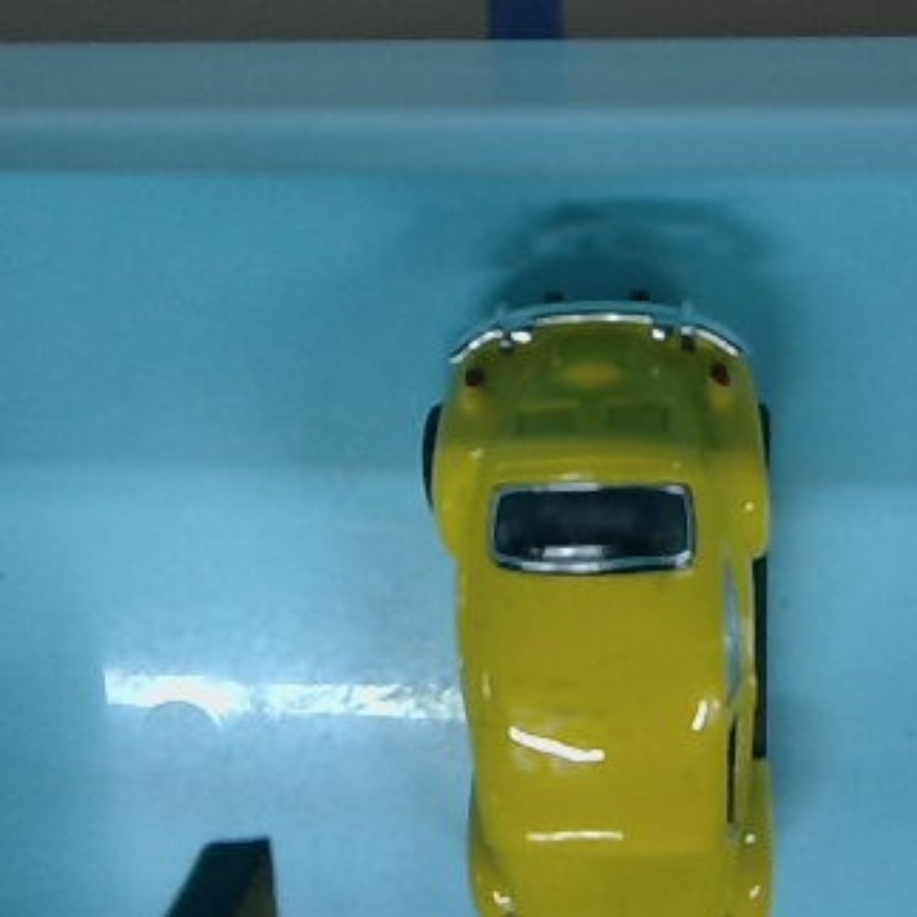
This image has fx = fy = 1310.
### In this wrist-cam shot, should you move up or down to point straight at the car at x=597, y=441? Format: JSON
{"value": "up"}

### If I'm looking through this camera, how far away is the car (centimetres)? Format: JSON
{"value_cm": 16.5}

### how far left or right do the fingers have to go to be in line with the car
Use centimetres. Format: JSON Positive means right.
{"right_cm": -0.9}

